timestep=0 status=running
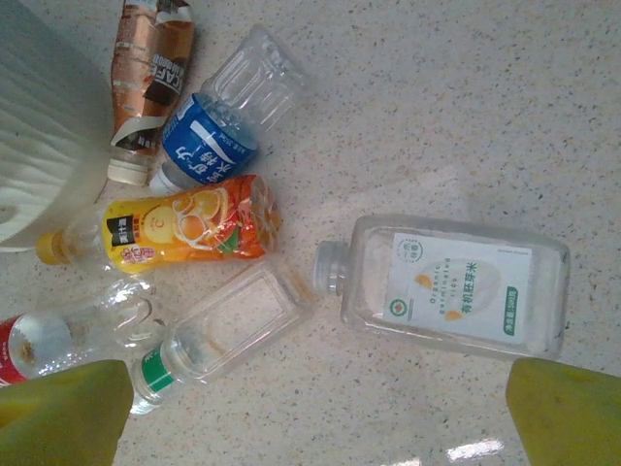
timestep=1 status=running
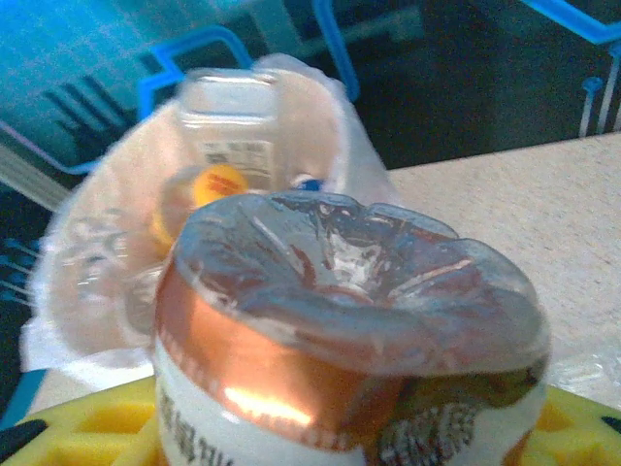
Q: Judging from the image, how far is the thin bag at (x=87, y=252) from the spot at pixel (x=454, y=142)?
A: About 18.5 inches.
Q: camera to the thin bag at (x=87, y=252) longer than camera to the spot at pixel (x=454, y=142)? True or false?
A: False.
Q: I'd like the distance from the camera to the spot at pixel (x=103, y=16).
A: About 17.7 inches.
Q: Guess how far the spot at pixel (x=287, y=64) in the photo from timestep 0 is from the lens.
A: About 10.3 inches.
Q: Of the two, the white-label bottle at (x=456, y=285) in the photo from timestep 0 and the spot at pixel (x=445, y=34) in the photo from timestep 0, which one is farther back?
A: The spot at pixel (x=445, y=34) in the photo from timestep 0.
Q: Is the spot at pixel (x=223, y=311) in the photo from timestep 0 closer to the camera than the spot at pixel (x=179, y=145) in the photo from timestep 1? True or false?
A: True.
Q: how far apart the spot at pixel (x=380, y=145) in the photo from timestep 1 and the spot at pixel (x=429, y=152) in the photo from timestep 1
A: About 2.9 inches.
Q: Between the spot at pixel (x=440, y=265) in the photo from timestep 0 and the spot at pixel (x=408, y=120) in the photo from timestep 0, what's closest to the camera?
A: The spot at pixel (x=440, y=265) in the photo from timestep 0.
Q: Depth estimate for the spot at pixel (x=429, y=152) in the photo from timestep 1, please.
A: About 22.1 inches.
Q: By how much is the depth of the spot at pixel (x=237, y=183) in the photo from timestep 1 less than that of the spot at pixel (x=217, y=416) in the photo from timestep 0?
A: 3.4 inches.
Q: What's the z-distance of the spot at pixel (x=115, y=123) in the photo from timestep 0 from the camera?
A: About 12.8 inches.
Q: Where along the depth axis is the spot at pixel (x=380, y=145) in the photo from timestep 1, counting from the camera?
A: About 22.1 inches.
